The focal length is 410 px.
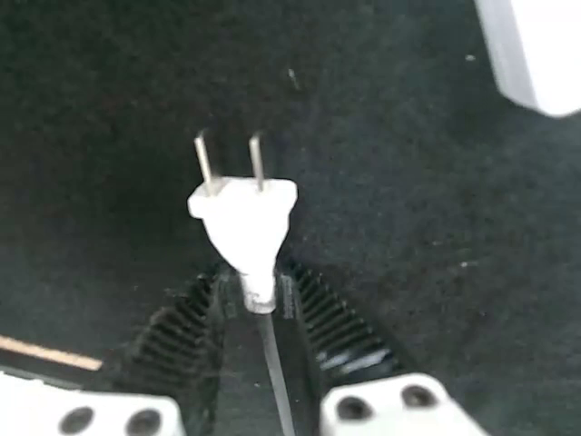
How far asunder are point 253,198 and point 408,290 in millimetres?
51

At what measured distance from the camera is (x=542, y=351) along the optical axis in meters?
0.121

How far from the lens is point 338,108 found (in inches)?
3.55

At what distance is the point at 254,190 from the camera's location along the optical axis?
9.8 centimetres

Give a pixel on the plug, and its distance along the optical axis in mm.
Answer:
(243, 213), 97 mm

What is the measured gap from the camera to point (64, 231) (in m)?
0.113

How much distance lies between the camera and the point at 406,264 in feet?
0.360

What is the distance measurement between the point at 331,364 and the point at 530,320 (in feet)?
0.219

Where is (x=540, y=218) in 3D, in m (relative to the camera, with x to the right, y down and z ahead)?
(0.061, 0.001, 0.100)

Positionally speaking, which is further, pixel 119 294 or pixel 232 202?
pixel 119 294

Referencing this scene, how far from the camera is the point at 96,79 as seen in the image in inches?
3.59

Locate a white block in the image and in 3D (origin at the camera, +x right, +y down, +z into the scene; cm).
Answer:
(531, 54), at (4.0, -2.6, 6.8)

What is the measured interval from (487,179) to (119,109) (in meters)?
0.086

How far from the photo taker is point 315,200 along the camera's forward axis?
0.102 meters

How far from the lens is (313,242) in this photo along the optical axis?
0.108 meters

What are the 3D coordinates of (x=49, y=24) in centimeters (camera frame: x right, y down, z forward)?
(-4.9, -3.9, 8.6)

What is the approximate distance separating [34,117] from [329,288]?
0.082 metres

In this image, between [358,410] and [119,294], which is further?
[119,294]

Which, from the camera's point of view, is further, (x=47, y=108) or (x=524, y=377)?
(x=524, y=377)
